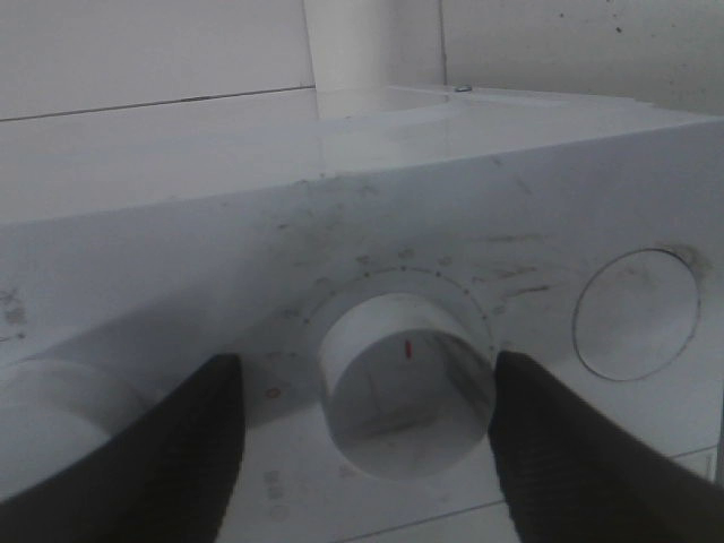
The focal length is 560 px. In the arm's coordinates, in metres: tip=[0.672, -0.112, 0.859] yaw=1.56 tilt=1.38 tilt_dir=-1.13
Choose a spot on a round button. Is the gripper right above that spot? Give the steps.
Round button: at (637, 311)
Going straight down, the gripper lands at: (362, 396)
Offset right in the picture ≈ -0.010 m, after correcting for the viewing angle (in raw pixels, the point is right of the landing spot)
Offset up in the picture ≈ -0.002 m
Picture right, in the arm's axes = (cos(yaw), sin(yaw)) = (cos(1.56), sin(1.56)) = (0.011, 1.000)
Picture up, in the arm's axes = (-sin(yaw), cos(yaw)) = (-1.000, 0.011)
Move = offset right × picture right + offset up × picture up = -0.010 × (0.011, 1.000) + (-0.002) × (-1.000, 0.011) = (0.002, -0.010) m
New position = tip + move = (0.672, -0.112) + (0.002, -0.010) = (0.674, -0.122) m
Distance to move = √(0.002² + (-0.010)²) = 0.010 m
Lined up (within 0.02 m)? 0.010 < 0.02, so yes
